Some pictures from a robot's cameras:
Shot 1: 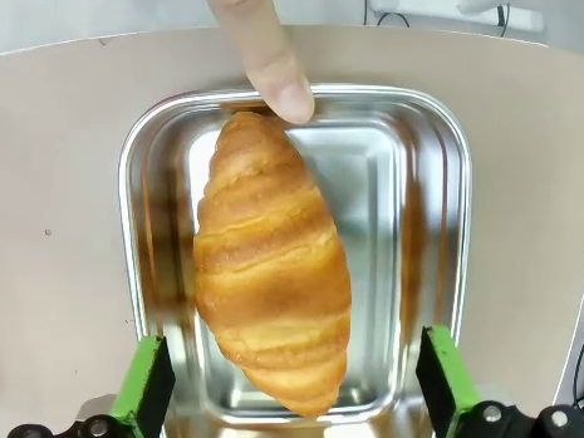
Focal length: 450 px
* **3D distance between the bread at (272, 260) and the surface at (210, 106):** 6.2 centimetres
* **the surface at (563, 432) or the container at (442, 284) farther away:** the container at (442, 284)
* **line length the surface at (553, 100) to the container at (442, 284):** 11.8 centimetres
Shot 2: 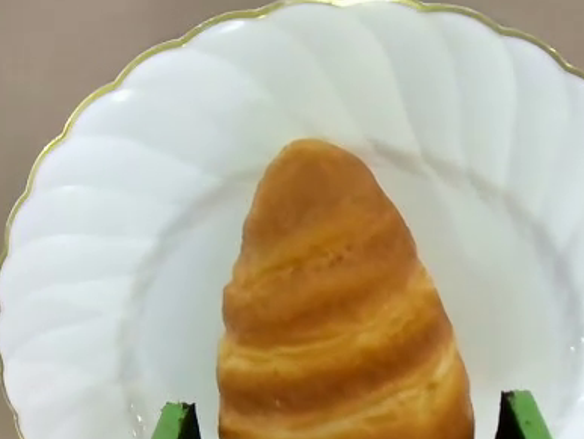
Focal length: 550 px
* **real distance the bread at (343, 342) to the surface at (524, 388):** 7.9 centimetres
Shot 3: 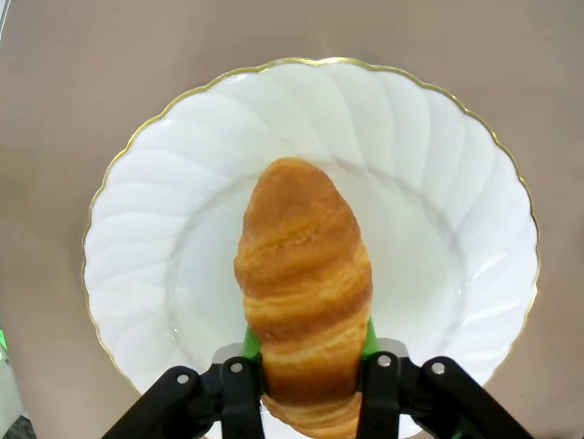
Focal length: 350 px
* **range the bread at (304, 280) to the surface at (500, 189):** 9.1 centimetres
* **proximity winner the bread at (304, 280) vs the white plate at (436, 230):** the bread
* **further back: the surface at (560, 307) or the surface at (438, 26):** the surface at (560, 307)
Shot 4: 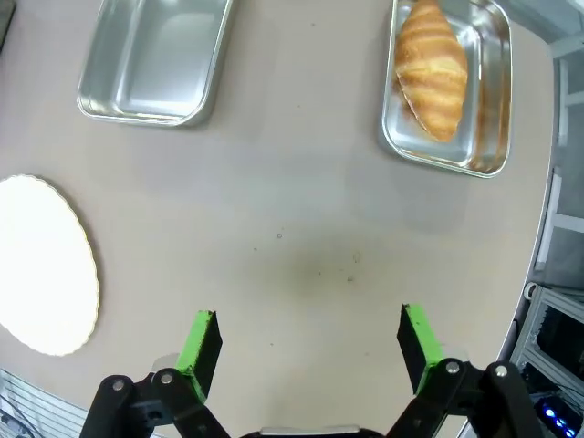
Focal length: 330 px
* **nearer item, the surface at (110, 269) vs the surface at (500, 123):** the surface at (500, 123)
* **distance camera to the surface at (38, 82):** 27.8 centimetres
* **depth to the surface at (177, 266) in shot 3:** 15.0 centimetres
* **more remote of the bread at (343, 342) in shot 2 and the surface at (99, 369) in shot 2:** the surface at (99, 369) in shot 2
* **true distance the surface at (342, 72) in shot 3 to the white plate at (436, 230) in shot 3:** 7.7 centimetres
